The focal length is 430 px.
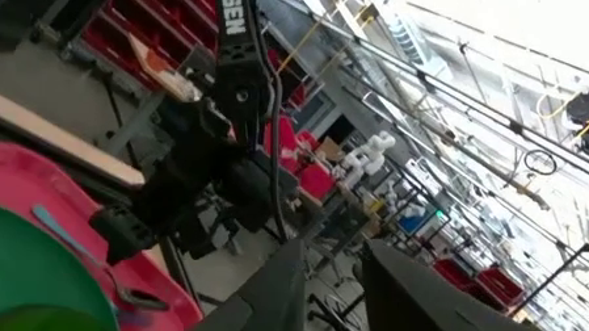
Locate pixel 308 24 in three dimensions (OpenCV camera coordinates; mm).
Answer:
(163, -1600, 4881)

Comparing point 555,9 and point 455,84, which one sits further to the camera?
point 455,84

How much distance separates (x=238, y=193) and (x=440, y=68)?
465.3 cm

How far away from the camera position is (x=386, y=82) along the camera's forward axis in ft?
16.513

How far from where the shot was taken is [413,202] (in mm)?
4869

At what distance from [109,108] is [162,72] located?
156.9 centimetres

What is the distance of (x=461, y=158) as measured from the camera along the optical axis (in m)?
4.816

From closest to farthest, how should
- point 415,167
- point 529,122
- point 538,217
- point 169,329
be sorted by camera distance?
point 169,329
point 529,122
point 538,217
point 415,167

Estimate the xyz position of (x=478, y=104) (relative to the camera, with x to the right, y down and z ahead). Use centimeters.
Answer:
(182.5, -60.4, 424.0)

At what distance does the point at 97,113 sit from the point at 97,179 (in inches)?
122.10

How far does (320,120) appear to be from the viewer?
5.012m

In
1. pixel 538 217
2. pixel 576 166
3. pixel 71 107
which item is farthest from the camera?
pixel 538 217

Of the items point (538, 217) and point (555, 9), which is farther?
point (538, 217)

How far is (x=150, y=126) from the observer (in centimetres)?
309.8

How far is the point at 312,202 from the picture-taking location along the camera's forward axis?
10.972 ft

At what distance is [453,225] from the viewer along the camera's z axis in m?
4.800

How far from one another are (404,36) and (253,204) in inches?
179.75

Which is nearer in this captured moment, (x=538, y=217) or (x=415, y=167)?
(x=538, y=217)

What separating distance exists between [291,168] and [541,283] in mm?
3096

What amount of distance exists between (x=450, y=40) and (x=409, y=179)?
1.628 metres

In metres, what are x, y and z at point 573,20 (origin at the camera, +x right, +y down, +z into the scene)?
(1.786, -0.925, 2.737)

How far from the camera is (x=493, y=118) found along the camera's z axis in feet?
13.483

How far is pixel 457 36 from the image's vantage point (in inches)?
155.90
